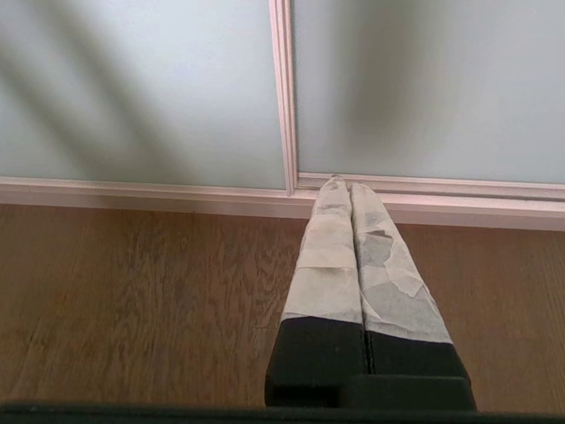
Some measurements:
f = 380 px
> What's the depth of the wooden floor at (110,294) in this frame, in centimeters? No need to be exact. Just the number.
70
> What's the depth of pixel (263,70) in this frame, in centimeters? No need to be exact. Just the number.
46
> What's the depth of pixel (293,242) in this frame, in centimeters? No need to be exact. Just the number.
71
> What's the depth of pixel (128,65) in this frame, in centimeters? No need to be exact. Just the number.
46
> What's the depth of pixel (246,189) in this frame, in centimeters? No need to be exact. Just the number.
70
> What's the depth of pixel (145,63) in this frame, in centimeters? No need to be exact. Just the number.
46
